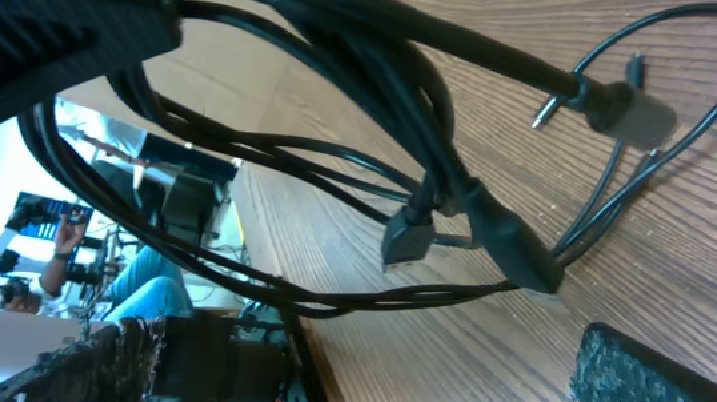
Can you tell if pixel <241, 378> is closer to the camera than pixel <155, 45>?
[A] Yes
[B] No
[B]

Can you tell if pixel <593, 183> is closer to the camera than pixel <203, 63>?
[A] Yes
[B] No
[A]

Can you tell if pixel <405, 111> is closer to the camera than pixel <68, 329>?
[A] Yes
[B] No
[A]

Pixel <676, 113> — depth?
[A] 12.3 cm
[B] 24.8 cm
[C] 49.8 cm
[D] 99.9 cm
[B]

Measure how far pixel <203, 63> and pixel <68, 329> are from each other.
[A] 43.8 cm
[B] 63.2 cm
[B]

